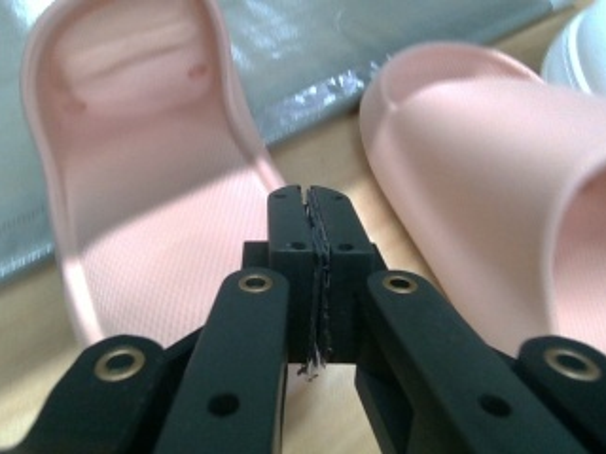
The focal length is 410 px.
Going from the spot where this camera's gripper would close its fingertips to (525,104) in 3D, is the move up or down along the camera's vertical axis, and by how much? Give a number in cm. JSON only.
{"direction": "up", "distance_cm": 3.8}

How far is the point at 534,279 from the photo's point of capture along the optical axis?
13.7 cm

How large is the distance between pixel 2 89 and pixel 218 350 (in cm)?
25.7

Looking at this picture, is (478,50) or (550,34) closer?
(478,50)

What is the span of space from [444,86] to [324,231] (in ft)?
0.386

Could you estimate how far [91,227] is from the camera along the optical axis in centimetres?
14.8

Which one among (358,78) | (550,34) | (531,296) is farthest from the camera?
(550,34)

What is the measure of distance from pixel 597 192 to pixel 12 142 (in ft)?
0.950

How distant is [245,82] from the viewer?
0.245 metres

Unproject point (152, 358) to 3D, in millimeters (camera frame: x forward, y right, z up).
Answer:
(59, -22, -19)

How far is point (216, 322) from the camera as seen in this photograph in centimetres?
6.4

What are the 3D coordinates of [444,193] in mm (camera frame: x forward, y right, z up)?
(165, 55, 13)

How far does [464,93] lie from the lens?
167 millimetres

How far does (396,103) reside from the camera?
193 millimetres

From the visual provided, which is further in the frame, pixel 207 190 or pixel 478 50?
pixel 478 50

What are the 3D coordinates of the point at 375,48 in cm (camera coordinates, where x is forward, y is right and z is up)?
(27.1, 4.7, 11.7)

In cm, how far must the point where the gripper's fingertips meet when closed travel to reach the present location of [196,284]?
4.2

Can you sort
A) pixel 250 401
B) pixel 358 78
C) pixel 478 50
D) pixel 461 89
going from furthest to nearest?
pixel 358 78
pixel 478 50
pixel 461 89
pixel 250 401

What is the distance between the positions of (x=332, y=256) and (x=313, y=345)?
1.8 cm

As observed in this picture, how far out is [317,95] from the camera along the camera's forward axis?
24.1 centimetres

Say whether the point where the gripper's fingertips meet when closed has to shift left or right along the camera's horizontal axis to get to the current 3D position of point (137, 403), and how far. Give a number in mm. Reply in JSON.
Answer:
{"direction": "left", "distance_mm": 19}

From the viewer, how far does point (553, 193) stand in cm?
12.4

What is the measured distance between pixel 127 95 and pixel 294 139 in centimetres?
8.8

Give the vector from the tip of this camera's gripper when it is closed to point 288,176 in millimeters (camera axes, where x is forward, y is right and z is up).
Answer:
(105, -6, 21)

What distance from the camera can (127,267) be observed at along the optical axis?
0.427ft

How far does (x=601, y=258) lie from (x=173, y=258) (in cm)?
16.9
